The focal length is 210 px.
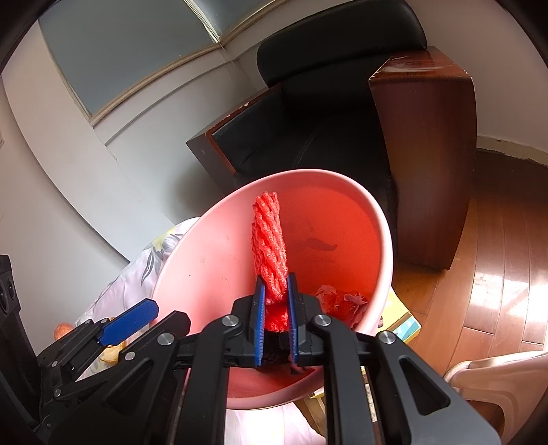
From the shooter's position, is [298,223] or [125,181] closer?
[298,223]

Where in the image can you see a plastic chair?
(497, 377)

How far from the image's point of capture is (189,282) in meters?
0.23

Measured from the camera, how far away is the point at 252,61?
106.8 centimetres

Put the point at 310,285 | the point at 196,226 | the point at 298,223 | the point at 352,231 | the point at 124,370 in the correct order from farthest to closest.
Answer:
the point at 310,285
the point at 298,223
the point at 196,226
the point at 352,231
the point at 124,370

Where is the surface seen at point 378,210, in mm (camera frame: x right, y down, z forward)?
(68, -10, 127)

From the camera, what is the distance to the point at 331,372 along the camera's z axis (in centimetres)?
5.2

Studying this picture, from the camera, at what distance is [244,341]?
0.230 ft

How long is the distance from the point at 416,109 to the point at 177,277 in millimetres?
410

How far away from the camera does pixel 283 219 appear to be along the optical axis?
0.27 metres

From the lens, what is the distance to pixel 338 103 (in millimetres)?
698

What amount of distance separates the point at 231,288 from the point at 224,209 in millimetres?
109

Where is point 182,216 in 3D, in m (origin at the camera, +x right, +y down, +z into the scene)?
(-0.549, -0.057, 1.167)

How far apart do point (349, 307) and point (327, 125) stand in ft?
2.04

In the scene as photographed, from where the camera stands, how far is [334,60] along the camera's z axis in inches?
24.83

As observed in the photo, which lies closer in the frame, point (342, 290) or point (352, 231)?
point (352, 231)

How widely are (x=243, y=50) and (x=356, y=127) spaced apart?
1013 mm

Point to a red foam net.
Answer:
(269, 246)

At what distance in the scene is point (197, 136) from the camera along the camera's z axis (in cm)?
67.1
